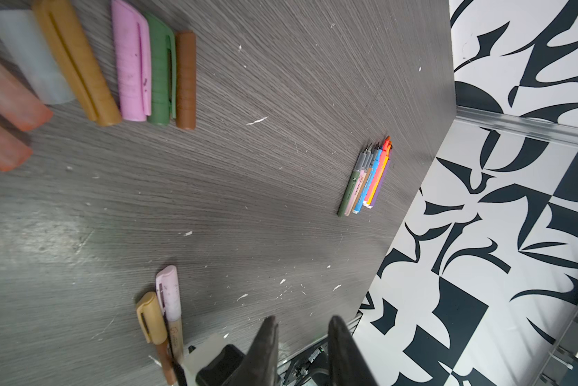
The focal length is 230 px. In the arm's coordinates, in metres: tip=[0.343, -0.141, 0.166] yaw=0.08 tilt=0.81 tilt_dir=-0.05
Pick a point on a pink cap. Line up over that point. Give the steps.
Pink cap: pixel (130, 35)
Spot straight below the gripper: (162, 192)
Offset right in the image: about 0.008 m (as if seen from straight overhead; perspective puts the point's pixel left of the landing spot)
Offset up in the image: about 0.097 m
Image right, in the arm's axes = (cos(yaw), sin(yaw)) = (cos(0.08), sin(0.08)) = (0.997, 0.080)
Image up, in the arm's axes = (-sin(yaw), cos(yaw)) = (-0.080, 0.997)
Move = offset right * image right + offset up * image up = 0.008 * (0.997, 0.080) + 0.097 * (-0.080, 0.997) = (0.000, 0.097) m
Goal = tip + move = (0.343, -0.141) + (0.000, 0.097) = (0.343, -0.044) m
Length of the move = sqrt(0.000^2 + 0.097^2) = 0.097 m
Lined up already (within 0.02 m)? 0.097 >= 0.02, so no
